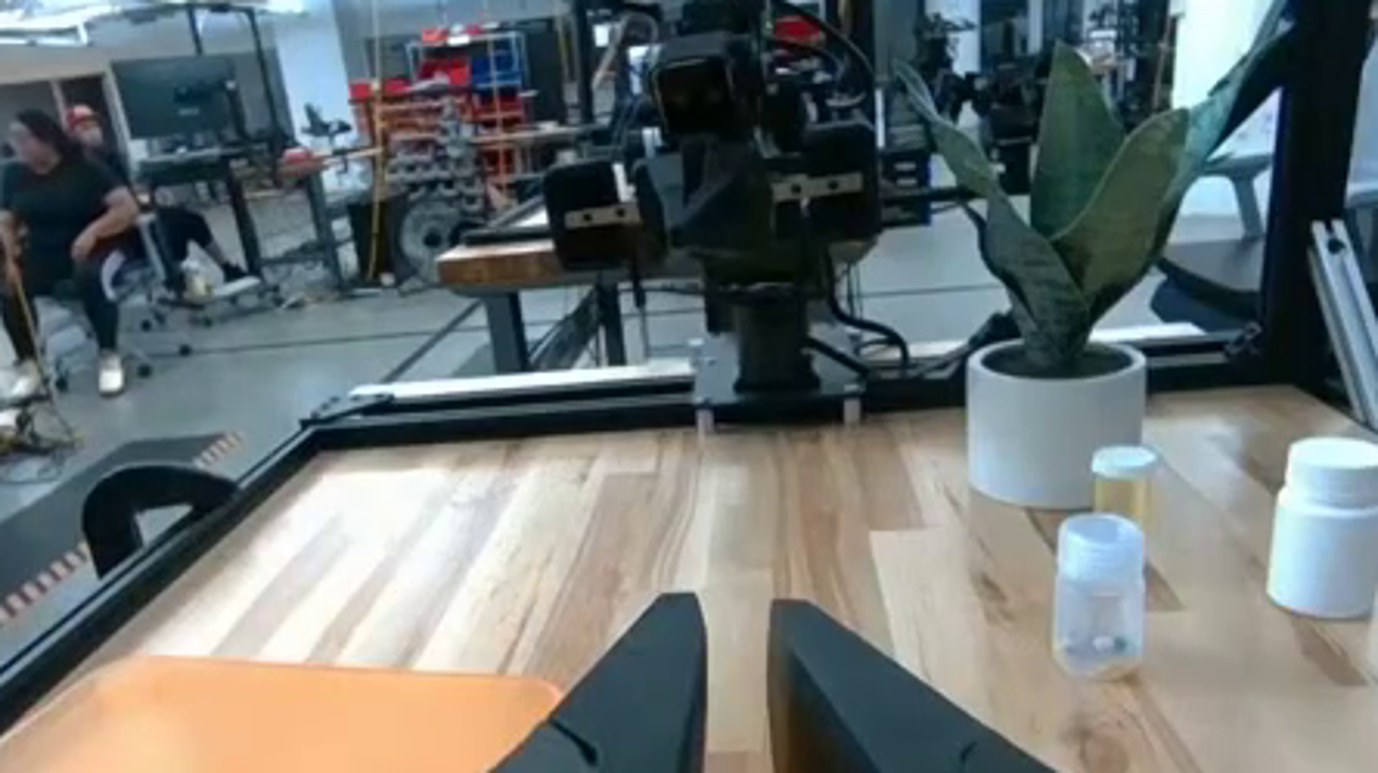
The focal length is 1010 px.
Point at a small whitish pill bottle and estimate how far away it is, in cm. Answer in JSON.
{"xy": [1097, 588], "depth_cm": 40.5}
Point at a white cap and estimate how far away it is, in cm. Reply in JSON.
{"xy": [1339, 467], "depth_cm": 40.9}
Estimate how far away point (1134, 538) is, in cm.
40.3
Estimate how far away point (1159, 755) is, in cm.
36.9
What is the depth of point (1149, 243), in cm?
51.8
